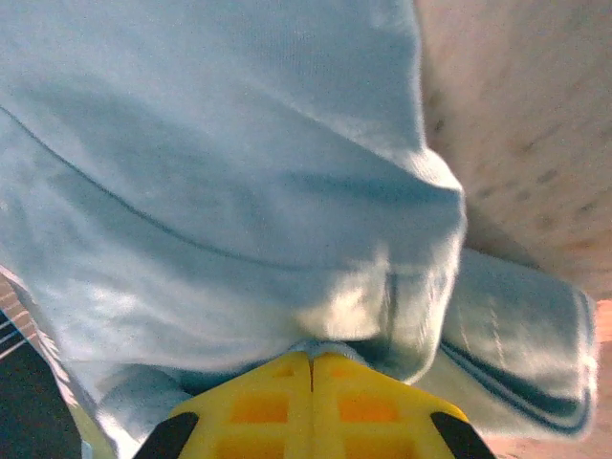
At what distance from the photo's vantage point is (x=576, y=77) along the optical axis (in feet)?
0.175

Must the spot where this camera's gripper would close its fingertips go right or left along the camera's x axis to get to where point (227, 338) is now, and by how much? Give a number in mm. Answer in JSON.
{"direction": "left", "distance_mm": 25}

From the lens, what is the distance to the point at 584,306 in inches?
2.69

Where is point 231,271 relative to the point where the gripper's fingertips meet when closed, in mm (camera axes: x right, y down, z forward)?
(-21, -25, 6)

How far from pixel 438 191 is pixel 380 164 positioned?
0.012m

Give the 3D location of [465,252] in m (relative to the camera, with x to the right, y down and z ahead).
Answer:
(0.032, 0.004, 0.076)

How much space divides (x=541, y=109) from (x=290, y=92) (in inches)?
1.72

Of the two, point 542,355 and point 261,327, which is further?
point 261,327

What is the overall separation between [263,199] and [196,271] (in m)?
0.032

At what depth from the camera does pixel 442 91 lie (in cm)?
6.4

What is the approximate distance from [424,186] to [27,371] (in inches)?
27.26

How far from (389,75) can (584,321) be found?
0.191 feet

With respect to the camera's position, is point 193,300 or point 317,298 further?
point 193,300

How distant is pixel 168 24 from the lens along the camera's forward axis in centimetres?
8.0

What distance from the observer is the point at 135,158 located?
104 millimetres

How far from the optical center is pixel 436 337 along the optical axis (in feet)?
0.268

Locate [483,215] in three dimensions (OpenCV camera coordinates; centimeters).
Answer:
(3.3, -0.3, 7.1)

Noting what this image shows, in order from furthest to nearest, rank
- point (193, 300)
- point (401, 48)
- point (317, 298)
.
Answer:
point (193, 300) → point (317, 298) → point (401, 48)

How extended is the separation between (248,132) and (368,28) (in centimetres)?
3.3

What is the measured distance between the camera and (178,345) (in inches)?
4.80

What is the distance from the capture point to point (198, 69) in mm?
81

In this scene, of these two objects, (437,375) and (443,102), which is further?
(437,375)

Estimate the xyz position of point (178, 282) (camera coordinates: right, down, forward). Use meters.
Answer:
(-0.037, 0.014, 0.108)

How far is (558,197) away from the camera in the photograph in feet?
0.204

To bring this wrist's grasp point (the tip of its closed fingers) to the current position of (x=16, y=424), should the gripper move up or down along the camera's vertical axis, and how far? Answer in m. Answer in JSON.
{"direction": "down", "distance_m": 0.239}

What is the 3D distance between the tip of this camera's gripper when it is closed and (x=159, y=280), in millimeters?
53

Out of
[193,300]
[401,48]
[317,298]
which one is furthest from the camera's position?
[193,300]
